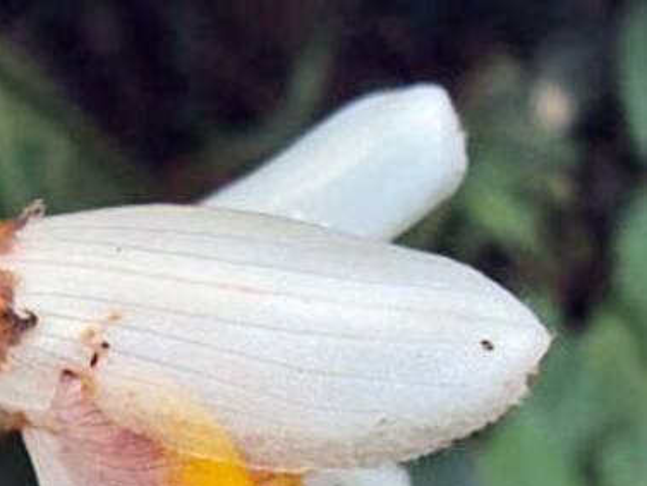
**Question:** What's the span of the white petal at (268, 335) along its longest direction?
**Answer:** Maybe 34mm.

**Question:** How far is the white petal at (268, 335) from me, looking through this camera?
**Answer:** The depth is 225mm.

**Question:** Not the length, the width: how wide is the white petal at (268, 335)?
**Answer:** 15mm or so.

